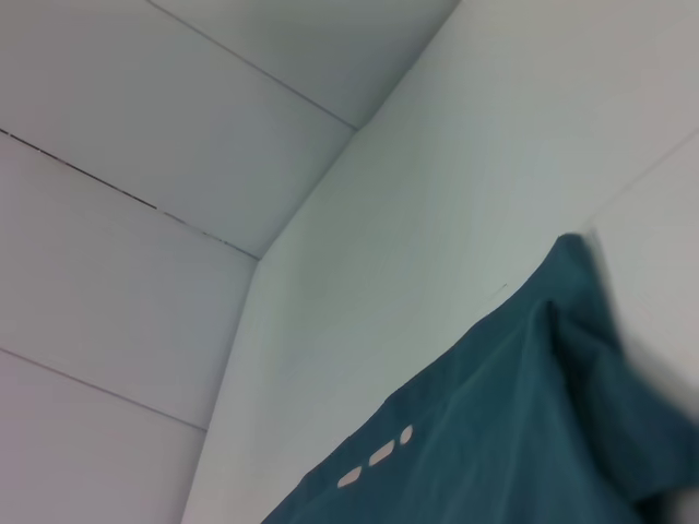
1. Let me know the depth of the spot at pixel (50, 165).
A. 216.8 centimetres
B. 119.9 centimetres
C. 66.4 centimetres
B. 119.9 centimetres
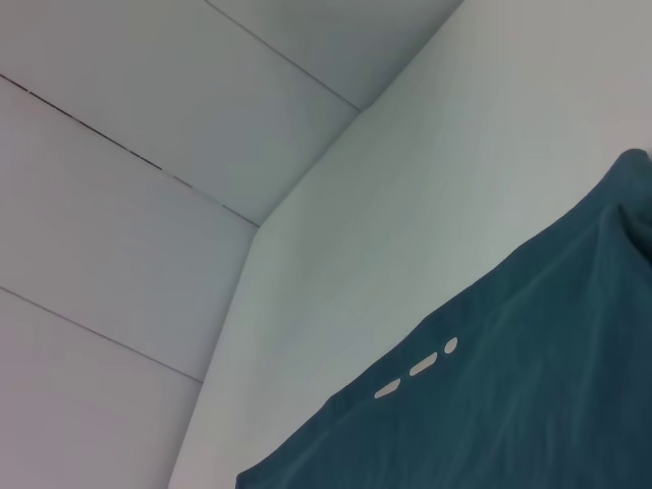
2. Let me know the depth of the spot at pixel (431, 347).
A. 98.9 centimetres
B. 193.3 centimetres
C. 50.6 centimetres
C. 50.6 centimetres
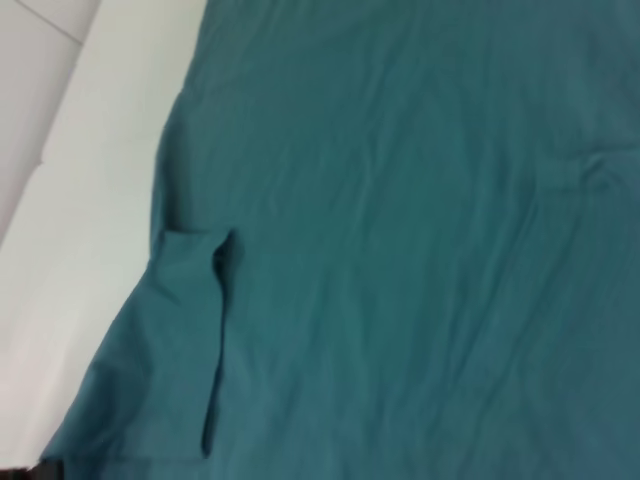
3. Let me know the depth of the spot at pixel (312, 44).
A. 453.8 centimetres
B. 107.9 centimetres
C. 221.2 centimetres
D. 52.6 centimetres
D. 52.6 centimetres
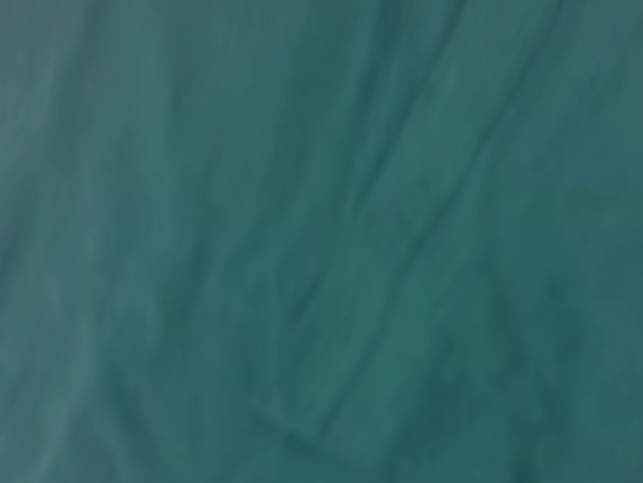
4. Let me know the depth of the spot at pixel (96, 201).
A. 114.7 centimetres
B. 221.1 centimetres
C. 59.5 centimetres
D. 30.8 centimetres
D. 30.8 centimetres
